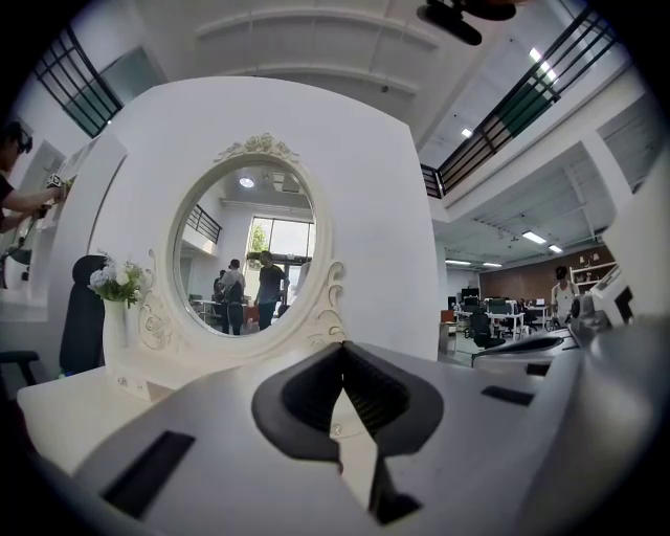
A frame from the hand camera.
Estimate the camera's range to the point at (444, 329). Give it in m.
3.058 m

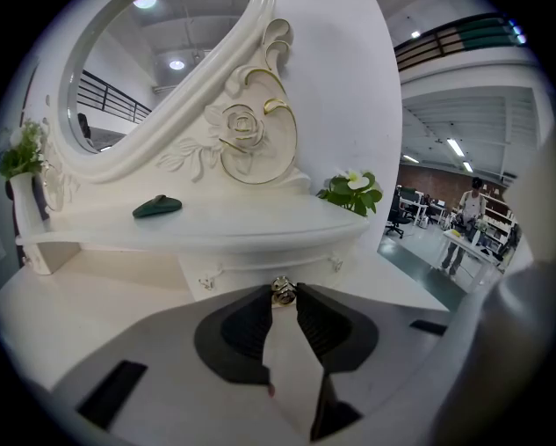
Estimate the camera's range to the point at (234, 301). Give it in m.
0.075 m

